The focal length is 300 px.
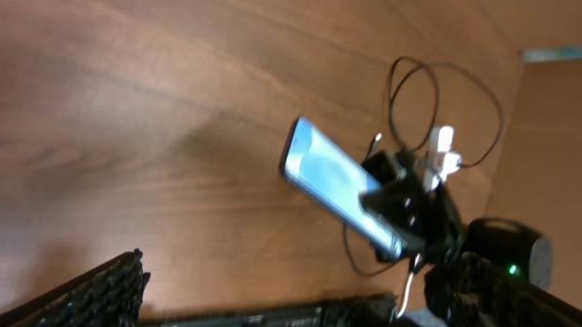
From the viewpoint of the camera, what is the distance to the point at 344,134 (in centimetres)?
54.8

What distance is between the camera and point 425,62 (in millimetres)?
654

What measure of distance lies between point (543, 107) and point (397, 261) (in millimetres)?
923

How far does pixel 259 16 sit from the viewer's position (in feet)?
1.36

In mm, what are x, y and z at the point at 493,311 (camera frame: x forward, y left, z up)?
(75, -51, -37)

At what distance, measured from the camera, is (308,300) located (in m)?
0.56

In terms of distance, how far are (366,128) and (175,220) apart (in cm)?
37.8

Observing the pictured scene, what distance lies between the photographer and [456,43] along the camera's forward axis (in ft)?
2.33

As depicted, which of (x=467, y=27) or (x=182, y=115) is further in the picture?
(x=467, y=27)

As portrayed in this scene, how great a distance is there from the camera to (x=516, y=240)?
12.04 inches

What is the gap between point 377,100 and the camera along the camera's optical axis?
1.915 ft

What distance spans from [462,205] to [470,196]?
50mm

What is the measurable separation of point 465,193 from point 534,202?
0.691 feet

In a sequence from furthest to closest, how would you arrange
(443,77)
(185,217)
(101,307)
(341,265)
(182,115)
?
(443,77) > (341,265) > (185,217) > (182,115) > (101,307)

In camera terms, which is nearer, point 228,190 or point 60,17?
point 60,17

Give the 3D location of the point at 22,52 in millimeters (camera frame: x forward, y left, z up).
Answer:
(285, 258, 106)

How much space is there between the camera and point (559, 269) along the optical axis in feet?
2.64

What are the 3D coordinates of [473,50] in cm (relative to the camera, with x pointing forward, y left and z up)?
(76.1, -46.7, 29.0)

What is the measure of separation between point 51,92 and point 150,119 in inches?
3.81

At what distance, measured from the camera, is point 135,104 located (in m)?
0.35

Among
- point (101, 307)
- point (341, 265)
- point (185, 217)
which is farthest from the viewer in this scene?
point (341, 265)

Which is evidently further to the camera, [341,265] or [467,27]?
[467,27]

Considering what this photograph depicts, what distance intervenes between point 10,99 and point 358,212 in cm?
34.9
